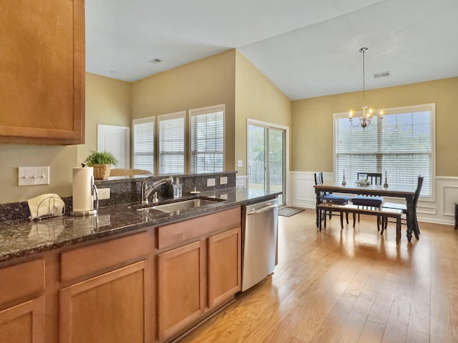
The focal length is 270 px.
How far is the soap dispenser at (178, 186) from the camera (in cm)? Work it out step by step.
Opposite edges: (177, 177), (177, 198)
Physical size ~ 19.9 cm
Size in the image = 198 - 177 = 21 px
Depth = focal length * physical size / size in the image = 270 * 19.9 / 21 = 255.9 cm
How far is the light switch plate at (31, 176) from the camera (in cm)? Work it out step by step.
Opposite edges: (17, 176), (49, 176)
Physical size ~ 20.2 cm
Size in the image = 49 - 17 = 32 px
Depth = focal length * physical size / size in the image = 270 * 20.2 / 32 = 170.4 cm
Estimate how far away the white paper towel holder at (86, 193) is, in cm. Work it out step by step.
Opposite edges: (85, 163), (84, 215)
Physical size ~ 34.4 cm
Size in the image = sqrt((85 - 84)**2 + (215 - 163)**2) = 52 px
Depth = focal length * physical size / size in the image = 270 * 34.4 / 52 = 178.6 cm
